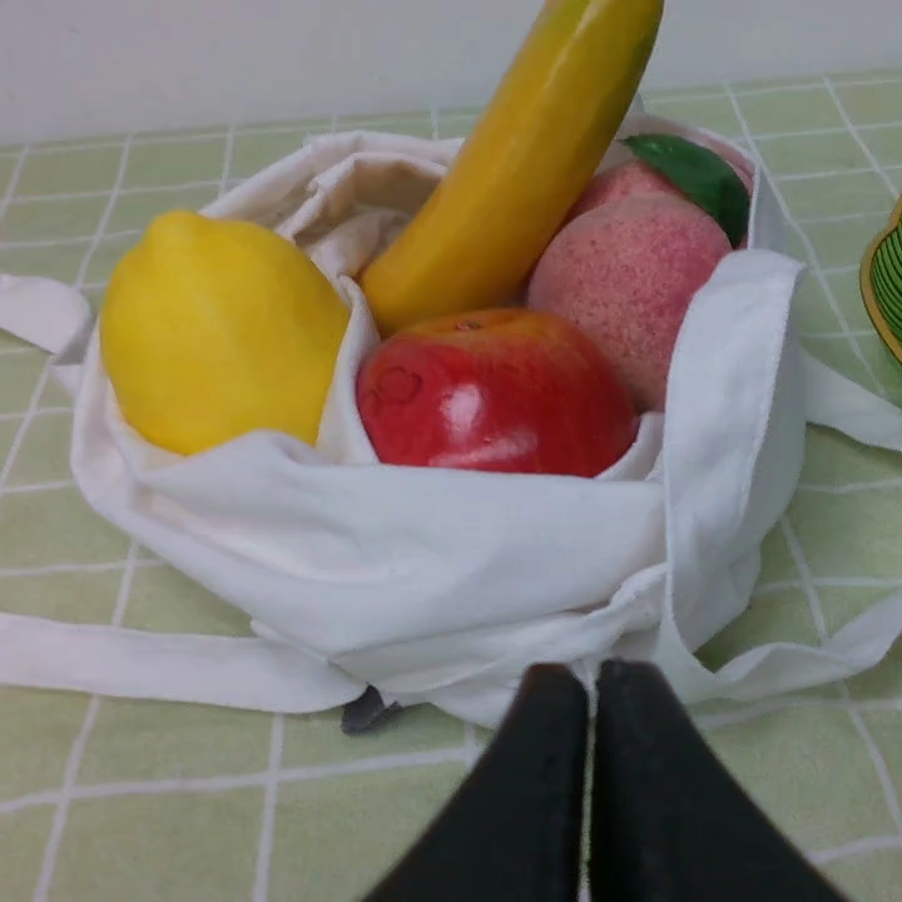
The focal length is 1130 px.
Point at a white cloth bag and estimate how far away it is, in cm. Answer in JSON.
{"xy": [462, 563], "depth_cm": 23.8}
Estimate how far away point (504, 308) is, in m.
0.285
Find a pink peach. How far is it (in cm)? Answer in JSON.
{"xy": [624, 268], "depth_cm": 29.3}
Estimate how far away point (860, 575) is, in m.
0.312
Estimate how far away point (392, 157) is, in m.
0.323
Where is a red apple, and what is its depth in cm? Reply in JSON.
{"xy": [494, 393], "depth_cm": 25.2}
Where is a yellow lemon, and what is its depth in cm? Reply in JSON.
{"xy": [216, 327], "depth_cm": 27.1}
